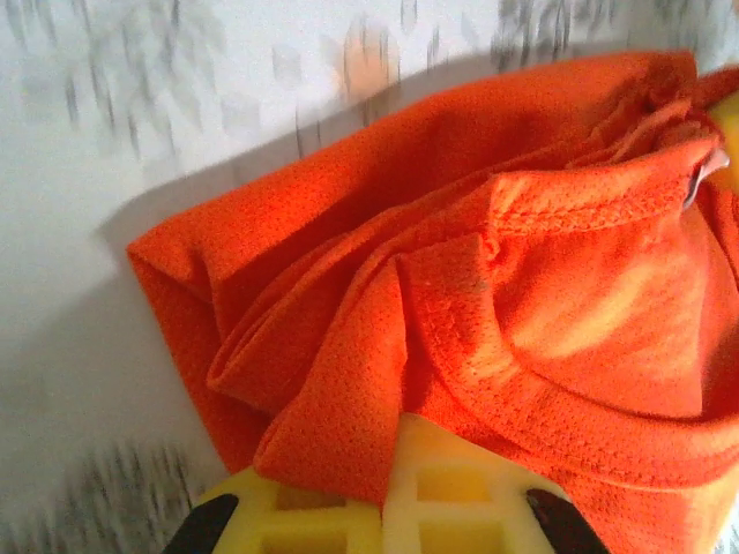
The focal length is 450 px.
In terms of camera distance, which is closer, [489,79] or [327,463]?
[327,463]

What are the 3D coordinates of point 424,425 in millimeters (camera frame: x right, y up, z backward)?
(10, -28, -86)

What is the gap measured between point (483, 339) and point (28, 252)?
77mm

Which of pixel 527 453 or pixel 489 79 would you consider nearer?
pixel 527 453

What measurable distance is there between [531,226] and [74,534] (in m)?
0.099

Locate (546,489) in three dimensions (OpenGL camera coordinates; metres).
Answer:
(0.025, -0.030, -0.063)

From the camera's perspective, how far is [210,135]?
0.085 meters

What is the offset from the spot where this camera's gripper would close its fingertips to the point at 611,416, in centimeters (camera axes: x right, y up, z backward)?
(4.9, 0.5, -0.2)

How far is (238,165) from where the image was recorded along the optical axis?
0.088 meters

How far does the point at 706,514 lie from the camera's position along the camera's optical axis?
10.3 centimetres

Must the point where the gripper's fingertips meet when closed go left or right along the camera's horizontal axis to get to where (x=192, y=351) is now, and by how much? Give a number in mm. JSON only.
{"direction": "left", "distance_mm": 34}

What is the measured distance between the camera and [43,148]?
2.75 inches

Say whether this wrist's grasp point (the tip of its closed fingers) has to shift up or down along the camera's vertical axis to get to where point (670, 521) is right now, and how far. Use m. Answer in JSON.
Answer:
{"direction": "down", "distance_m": 0.020}

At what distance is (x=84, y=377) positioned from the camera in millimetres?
73

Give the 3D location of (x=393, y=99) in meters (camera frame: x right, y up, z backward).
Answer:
(0.005, 0.043, -0.109)

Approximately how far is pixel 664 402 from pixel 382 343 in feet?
0.245

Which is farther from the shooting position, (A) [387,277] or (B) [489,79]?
(B) [489,79]

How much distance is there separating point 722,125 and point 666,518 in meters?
0.128

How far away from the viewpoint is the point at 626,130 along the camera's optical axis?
136mm

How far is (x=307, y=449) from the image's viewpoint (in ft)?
0.213

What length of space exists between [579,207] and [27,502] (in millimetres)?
114

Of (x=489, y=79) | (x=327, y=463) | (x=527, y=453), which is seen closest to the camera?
(x=327, y=463)

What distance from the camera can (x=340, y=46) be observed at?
3.95 inches

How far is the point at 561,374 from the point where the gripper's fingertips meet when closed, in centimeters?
4.0

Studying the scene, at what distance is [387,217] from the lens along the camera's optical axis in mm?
90

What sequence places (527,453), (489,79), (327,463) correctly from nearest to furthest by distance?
(327,463)
(527,453)
(489,79)
